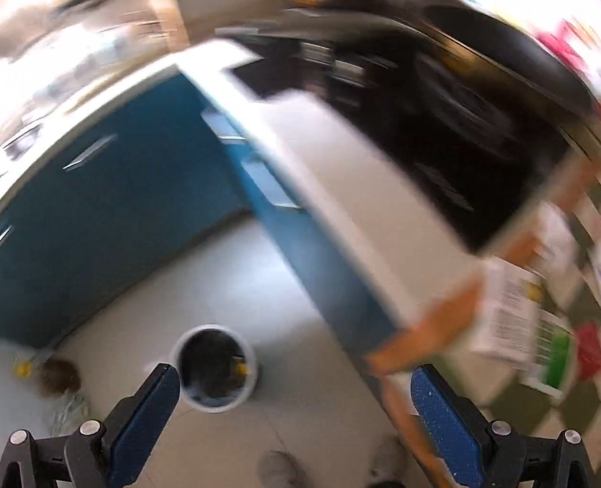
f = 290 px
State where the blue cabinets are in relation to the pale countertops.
The blue cabinets are under the pale countertops.
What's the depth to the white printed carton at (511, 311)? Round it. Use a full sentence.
Looking through the camera, the white printed carton at (511, 311) is about 22 centimeters away.
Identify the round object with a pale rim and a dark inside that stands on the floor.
It is a small bin or bucket with a dark interior.
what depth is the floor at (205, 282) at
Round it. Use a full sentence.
The estimated depth of the floor at (205, 282) from the camera is 111 centimeters.
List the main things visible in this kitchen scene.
There are blue cabinets, pale countertops, a round bin, a tiled floor, some small printed packages, a large dark pan and two gripper fingers.
